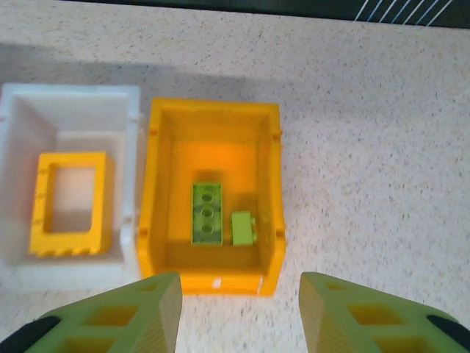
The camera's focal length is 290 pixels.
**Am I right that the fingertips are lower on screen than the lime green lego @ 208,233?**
yes

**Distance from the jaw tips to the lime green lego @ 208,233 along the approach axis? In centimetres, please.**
16.5

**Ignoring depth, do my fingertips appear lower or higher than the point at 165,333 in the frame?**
higher

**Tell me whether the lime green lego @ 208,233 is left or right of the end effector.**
left

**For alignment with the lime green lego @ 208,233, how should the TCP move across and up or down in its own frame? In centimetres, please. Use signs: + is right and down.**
-3.0, 10.3

